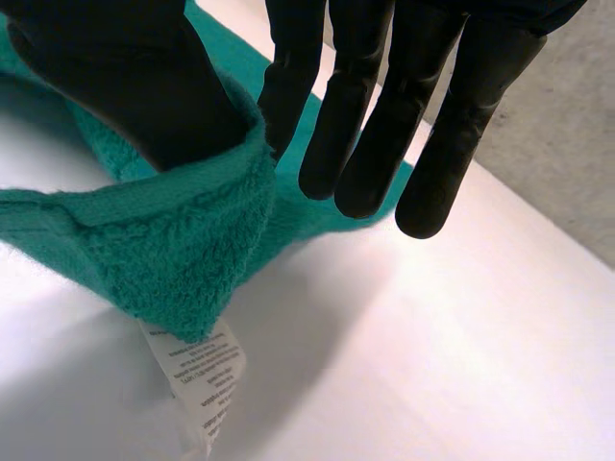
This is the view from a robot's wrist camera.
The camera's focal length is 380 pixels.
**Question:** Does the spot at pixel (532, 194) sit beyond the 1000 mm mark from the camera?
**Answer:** nope

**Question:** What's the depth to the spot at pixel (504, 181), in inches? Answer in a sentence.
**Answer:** The camera sees the spot at pixel (504, 181) at a depth of 24.1 in.

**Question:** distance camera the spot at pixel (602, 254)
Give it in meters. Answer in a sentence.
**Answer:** Seen from the camera, the spot at pixel (602, 254) lies at a depth of 0.566 m.

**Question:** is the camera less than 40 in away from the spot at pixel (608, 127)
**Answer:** yep

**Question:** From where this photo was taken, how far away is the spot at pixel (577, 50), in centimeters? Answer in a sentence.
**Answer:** Along the camera's viewing axis, the spot at pixel (577, 50) is 52.3 cm out.

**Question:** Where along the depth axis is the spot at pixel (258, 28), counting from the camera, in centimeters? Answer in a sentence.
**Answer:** The range from the camera to the spot at pixel (258, 28) is 58.6 cm.

